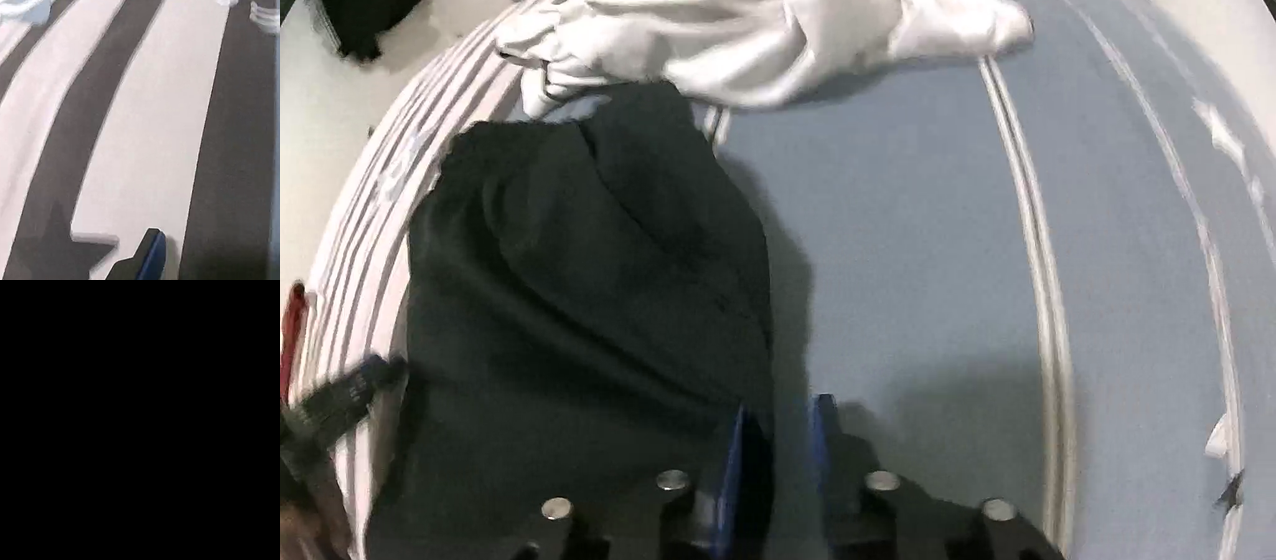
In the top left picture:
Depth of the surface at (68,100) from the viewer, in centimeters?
Its depth is about 20.5cm.
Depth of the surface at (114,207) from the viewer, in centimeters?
Its depth is about 15.3cm.
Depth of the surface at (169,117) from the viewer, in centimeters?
Its depth is about 17.6cm.
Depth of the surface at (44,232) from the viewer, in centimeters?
Its depth is about 15.6cm.
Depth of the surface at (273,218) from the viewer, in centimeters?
Its depth is about 12.9cm.
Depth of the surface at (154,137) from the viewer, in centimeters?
Its depth is about 17.0cm.
